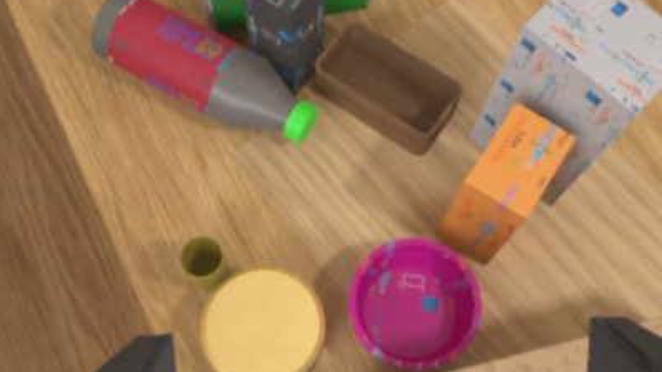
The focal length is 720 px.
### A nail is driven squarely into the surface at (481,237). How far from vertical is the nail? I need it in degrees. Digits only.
90

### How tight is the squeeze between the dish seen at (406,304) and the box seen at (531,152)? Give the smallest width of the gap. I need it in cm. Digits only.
1.7

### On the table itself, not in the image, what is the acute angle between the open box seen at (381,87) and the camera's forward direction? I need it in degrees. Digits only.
59

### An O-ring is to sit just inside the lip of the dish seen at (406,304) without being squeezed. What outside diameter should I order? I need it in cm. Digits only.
8.2

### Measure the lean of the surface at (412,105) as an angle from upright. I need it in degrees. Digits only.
90

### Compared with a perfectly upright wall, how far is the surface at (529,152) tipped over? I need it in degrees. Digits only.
90

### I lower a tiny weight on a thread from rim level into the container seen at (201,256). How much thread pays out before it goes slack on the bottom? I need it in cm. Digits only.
3.9

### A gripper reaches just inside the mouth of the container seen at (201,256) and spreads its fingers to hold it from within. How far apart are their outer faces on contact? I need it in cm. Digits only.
2.8

